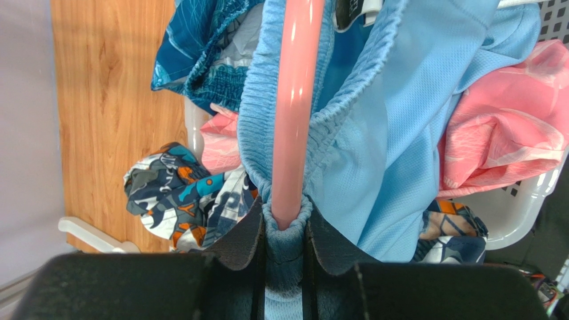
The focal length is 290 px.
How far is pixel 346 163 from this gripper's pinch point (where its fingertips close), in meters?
0.037

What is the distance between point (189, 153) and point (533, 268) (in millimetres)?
415

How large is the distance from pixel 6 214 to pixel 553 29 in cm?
85.1

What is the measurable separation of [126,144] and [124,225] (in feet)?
0.568

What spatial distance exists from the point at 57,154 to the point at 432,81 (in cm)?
73.0

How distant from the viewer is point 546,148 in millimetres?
187

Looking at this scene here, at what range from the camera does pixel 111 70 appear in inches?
20.02

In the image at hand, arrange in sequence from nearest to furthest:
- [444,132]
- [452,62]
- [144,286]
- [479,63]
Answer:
1. [144,286]
2. [452,62]
3. [479,63]
4. [444,132]

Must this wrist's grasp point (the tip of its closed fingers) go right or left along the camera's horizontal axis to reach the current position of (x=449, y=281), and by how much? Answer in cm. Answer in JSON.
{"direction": "right", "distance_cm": 1.9}

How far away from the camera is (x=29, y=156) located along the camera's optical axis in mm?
565

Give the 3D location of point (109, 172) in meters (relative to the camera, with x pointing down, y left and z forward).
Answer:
(0.020, 0.356, 0.570)

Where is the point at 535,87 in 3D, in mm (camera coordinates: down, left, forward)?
(-52, -173, 199)

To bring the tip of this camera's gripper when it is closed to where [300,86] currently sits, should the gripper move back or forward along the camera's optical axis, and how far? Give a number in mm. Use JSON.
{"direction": "back", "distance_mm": 58}

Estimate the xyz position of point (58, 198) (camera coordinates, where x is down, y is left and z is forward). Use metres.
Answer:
(0.080, 0.516, 0.638)

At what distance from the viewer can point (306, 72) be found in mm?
90

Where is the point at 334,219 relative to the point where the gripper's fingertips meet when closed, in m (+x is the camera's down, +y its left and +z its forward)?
(0.013, -0.026, 0.011)

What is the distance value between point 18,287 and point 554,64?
0.923 m

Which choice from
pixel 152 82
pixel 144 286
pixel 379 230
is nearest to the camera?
pixel 144 286

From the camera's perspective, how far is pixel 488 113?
0.726 ft

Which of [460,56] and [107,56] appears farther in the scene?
[107,56]

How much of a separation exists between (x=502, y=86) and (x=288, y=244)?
217 mm

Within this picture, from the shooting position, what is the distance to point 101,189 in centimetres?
59.0

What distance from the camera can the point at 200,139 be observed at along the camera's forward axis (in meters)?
0.338

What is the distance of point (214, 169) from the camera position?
318mm

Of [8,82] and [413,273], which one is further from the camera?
[8,82]

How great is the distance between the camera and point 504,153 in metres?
0.212
